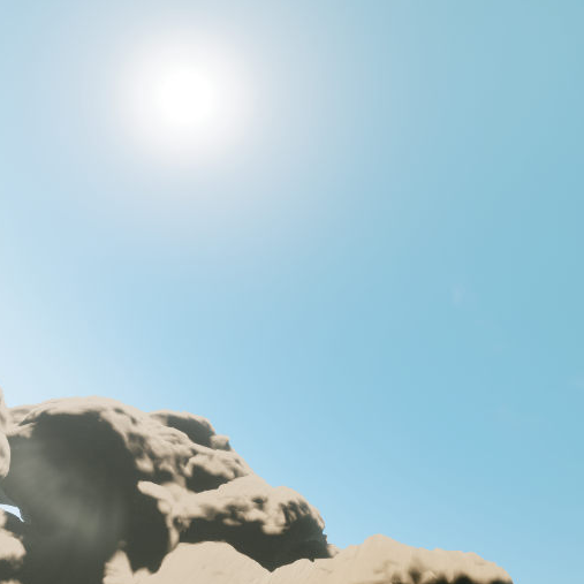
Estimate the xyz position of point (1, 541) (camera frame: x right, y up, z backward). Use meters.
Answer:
(-58.58, -50.55, -66.68)

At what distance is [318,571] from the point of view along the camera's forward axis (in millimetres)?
21725

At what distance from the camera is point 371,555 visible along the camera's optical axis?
2205cm

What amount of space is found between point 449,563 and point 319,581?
775cm

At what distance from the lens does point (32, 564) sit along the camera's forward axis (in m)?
68.1

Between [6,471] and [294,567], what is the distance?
188 feet

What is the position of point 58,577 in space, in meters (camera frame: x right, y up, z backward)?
(-48.47, -59.25, -68.50)

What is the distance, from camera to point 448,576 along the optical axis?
2032cm

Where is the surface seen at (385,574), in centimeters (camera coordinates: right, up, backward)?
(532, -1652, -2044)

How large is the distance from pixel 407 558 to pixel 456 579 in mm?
2724

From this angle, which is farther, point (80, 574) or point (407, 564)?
point (80, 574)

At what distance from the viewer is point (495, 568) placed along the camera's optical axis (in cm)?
2230

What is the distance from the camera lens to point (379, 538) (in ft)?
77.0

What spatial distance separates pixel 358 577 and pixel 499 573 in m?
9.00

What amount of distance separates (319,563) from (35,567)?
80.6m

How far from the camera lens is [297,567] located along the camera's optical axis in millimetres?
40222

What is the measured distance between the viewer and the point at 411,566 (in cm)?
2076

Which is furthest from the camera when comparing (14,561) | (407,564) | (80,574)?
(80,574)

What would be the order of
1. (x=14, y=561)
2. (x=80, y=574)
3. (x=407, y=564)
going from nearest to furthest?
(x=407, y=564)
(x=14, y=561)
(x=80, y=574)

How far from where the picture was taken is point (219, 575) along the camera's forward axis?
237 ft

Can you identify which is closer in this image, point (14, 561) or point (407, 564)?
point (407, 564)

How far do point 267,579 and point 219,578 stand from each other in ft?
140
